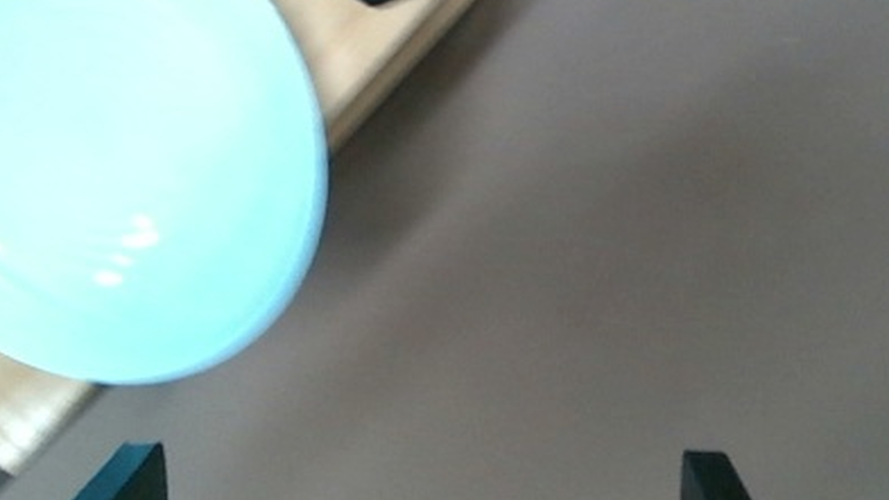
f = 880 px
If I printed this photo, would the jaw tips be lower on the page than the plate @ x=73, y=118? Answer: Yes.
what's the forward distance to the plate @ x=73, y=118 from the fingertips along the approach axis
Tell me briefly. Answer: Estimated 0.165 m.
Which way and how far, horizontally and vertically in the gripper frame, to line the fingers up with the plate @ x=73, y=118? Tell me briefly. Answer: You'd move 0.140 m left and 0.053 m up.
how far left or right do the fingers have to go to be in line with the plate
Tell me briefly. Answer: 0.140 m left.
